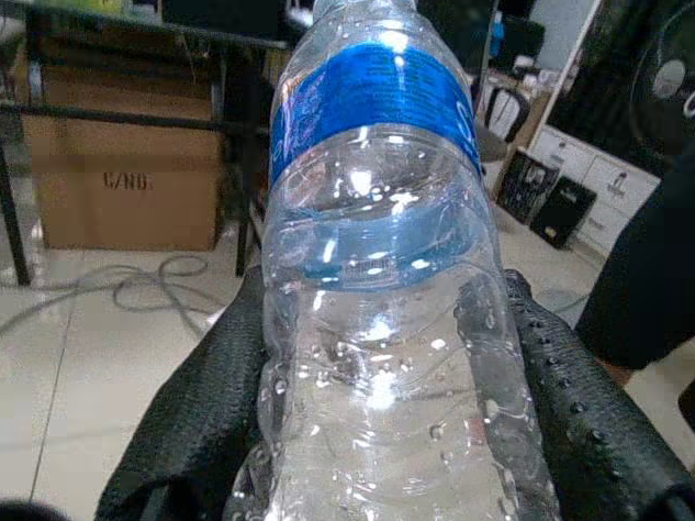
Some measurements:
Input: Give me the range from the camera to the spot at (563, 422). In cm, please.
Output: Its depth is about 6.1cm.
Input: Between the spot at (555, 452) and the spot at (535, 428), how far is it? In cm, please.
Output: They're about 0.4cm apart.
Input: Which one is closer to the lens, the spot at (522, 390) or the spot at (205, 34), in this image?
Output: It looks like the spot at (522, 390) is nearer.
